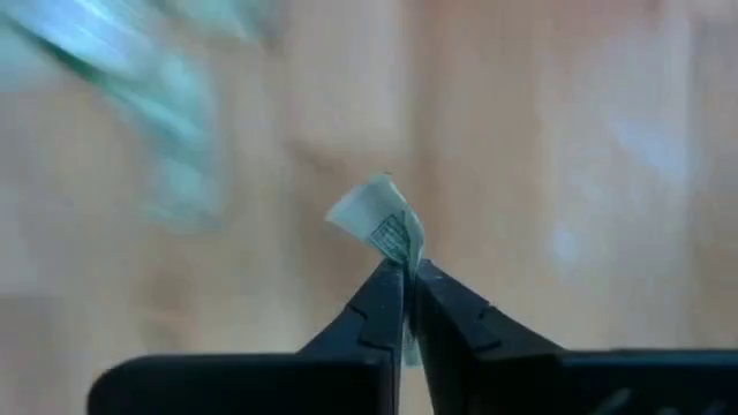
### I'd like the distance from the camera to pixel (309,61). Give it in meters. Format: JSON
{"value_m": 0.131}

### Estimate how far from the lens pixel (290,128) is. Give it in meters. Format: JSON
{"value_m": 0.134}

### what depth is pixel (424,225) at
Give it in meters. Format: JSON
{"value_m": 0.133}

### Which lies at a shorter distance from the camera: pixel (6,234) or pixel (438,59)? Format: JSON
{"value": "pixel (438,59)"}

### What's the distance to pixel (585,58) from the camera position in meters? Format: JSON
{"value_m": 0.121}

